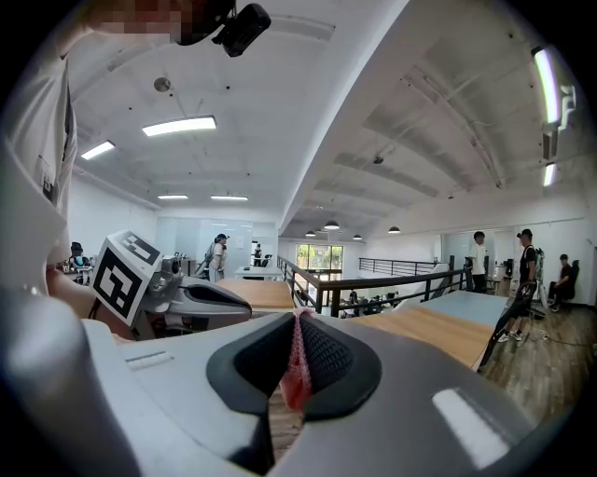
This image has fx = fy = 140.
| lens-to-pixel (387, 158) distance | 3.17 m. |
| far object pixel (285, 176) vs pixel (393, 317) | Pixel (285, 176). |
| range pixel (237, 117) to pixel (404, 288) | 9.06 m. |
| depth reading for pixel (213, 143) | 2.85 m. |
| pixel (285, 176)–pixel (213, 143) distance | 2.50 m. |
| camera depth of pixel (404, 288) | 5.98 m. |
